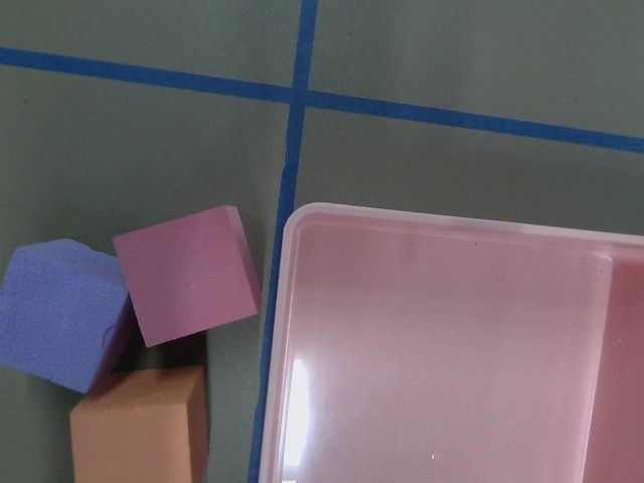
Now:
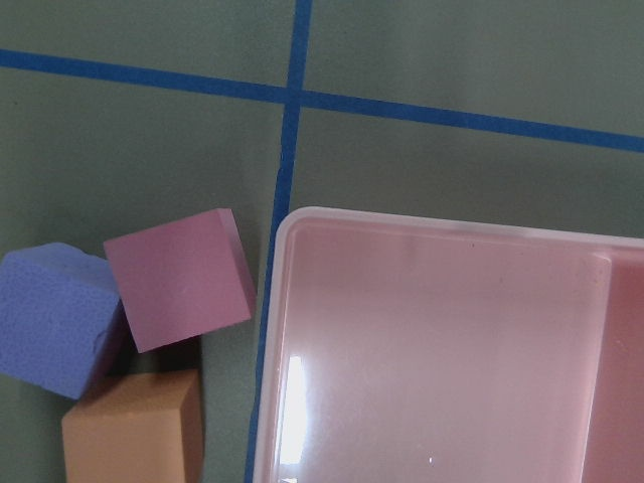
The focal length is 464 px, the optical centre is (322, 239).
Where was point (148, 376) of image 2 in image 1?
[155, 372]
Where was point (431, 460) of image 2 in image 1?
[433, 457]
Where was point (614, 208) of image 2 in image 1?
[615, 208]
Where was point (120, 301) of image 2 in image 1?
[128, 296]
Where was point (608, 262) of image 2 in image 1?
[608, 260]
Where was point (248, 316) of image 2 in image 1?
[254, 312]
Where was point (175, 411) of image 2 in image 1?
[182, 405]
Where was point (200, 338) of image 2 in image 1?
[206, 334]
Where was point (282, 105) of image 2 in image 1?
[287, 104]
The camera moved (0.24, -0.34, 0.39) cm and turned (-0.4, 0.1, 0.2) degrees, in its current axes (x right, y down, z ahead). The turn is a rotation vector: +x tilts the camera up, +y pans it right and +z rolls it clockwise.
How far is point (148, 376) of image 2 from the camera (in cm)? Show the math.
In image 1: (155, 372)
Lens distortion: small
With the camera's turn undone = (155, 372) rotated by (0.4, -0.1, -0.2) degrees = (155, 369)
Disparity in x = 155 - 148 = 7 px, too small to triangulate
Depth: about 29.1 cm
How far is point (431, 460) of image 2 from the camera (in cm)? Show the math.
In image 1: (433, 457)
Lens distortion: small
With the camera's turn undone = (433, 457) rotated by (0.4, -0.1, -0.2) degrees = (433, 453)
Disparity in y = 453 - 460 = -7 px, too small to triangulate
Depth: about 31.7 cm
